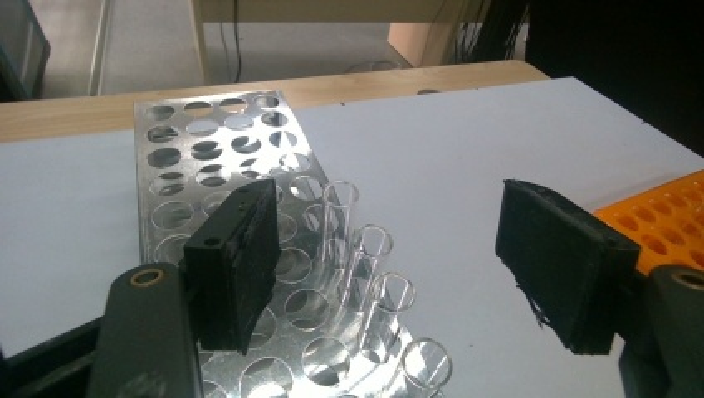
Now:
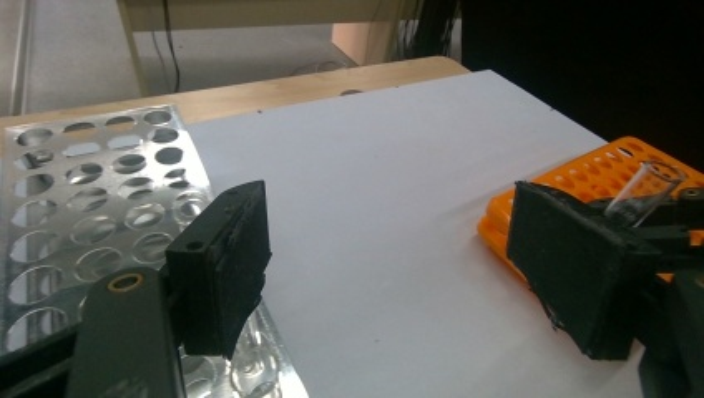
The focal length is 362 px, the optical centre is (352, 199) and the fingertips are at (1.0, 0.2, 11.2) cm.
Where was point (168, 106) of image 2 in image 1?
[274, 92]
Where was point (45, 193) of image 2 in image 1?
[175, 165]
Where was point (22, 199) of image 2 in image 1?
[156, 170]
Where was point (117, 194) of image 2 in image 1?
[237, 173]
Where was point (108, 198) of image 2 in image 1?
[230, 175]
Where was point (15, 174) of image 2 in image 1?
[147, 147]
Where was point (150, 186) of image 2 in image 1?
[266, 167]
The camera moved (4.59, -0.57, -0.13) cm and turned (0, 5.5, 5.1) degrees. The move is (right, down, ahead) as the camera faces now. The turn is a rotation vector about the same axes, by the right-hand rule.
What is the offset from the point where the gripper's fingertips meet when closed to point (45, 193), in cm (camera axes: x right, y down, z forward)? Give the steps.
In image 1: (175, 165)
Lens distortion: small
Without the rotation = (175, 165) rotated by (0, -5.5, -5.1) degrees = (127, 181)
Shift in x = 127 - 45 = 82 px
Pixels from centre = 127 - 352 = -225 px
Depth = (focal length · move right - pixels from centre · move ahead) / shift = (362 · 4.59 - (-225) · (-0.13)) / 82 = (1661.58 - 29.25) / 82 = 1632.33 / 82 = 19.9 cm
Right of the camera ≈ -17.1 cm
Down from the camera ≈ -0.3 cm
Offset = (right, down, depth) - fingertips = (-17.1, -0.3, 19.9) - (1.0, 0.2, 11.2) = (-18.1, -0.5, 8.7) cm
Would closing now pinch that exact spot? no
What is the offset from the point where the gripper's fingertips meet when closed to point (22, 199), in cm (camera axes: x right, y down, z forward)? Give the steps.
In image 1: (156, 170)
Lens distortion: small
Without the rotation = (156, 170) rotated by (0, -5.5, -5.1) degrees = (107, 188)
Shift in x = 107 - 22 = 85 px
Pixels from centre = 107 - 352 = -245 px
Depth = (focal length · move right - pixels from centre · move ahead) / shift = (362 · 4.59 - (-245) · (-0.13)) / 85 = (1661.58 - 31.85) / 85 = 1629.73 / 85 = 19.2 cm
Right of the camera ≈ -17.7 cm
Down from the camera ≈ 0.0 cm
Offset = (right, down, depth) - fingertips = (-17.7, 0.0, 19.2) - (1.0, 0.2, 11.2) = (-18.7, -0.2, 8.0) cm
Would closing now pinch that exact spot? no
